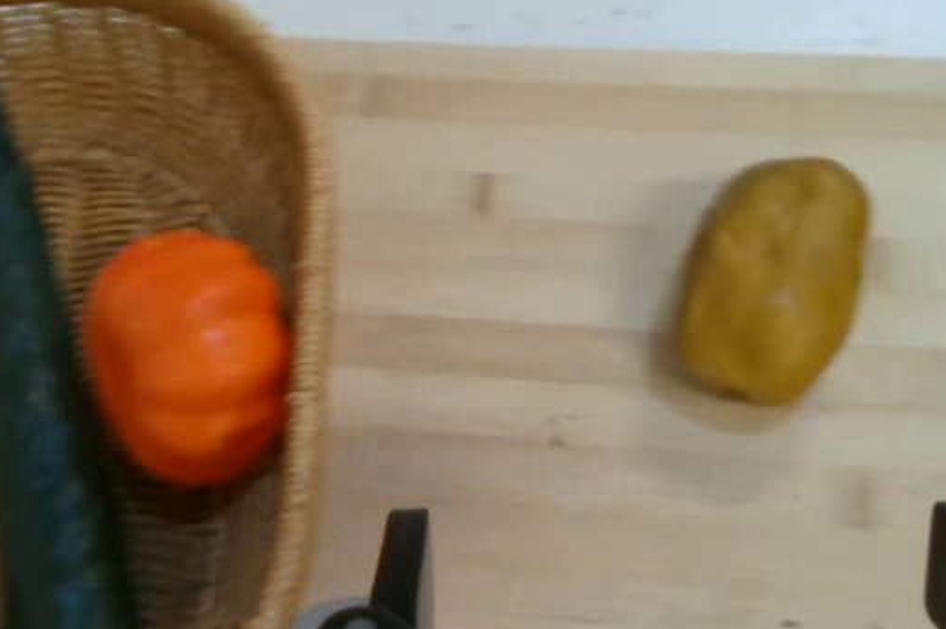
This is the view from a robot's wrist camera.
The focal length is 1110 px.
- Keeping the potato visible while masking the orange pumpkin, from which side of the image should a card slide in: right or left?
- left
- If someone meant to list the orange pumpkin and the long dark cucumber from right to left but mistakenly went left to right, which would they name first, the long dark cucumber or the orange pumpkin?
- the long dark cucumber
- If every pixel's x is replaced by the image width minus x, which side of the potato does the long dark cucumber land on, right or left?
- right
